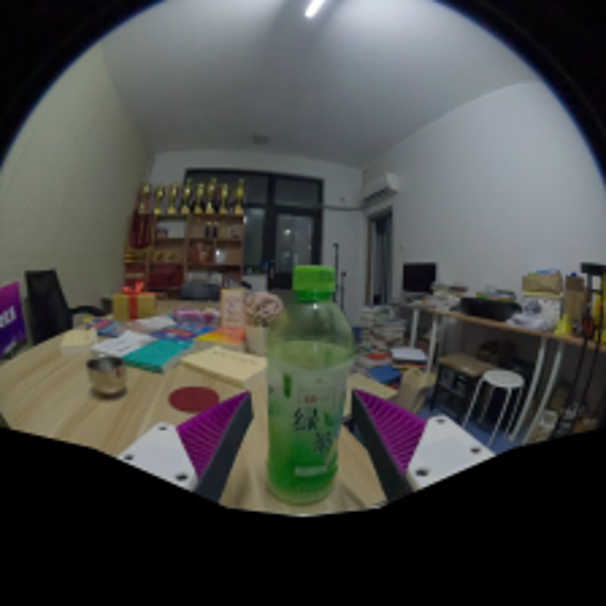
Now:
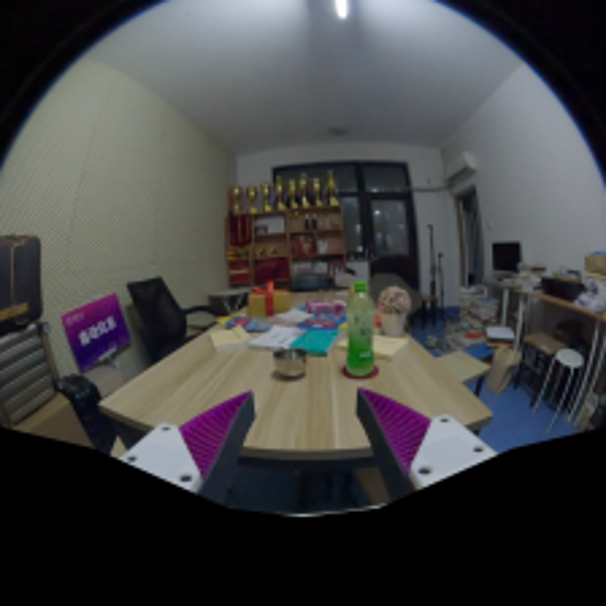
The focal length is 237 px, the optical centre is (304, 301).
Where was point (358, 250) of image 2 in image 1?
[257, 263]
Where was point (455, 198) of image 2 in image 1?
[368, 219]
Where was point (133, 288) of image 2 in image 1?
[30, 278]
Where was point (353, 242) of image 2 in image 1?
[253, 254]
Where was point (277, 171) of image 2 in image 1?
[190, 174]
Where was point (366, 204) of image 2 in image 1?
[272, 217]
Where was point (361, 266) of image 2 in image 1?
[258, 280]
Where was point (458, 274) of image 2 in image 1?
[362, 294]
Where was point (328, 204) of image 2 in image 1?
[233, 212]
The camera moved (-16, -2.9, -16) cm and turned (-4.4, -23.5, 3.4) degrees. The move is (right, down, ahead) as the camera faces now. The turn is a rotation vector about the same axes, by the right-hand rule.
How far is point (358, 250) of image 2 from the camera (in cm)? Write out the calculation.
Same point in image 1: (257, 263)
Lens distortion: small
With the camera's turn undone = (257, 263) rotated by (4.4, 23.5, -3.4) degrees = (353, 244)
Parallax in y = 244 - 250 = -6 px, too small to triangulate
Depth ≈ 367.6 cm
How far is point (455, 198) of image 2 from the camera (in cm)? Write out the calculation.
Same point in image 1: (368, 219)
Lens distortion: too large to triangulate
Depth ≈ 322.8 cm
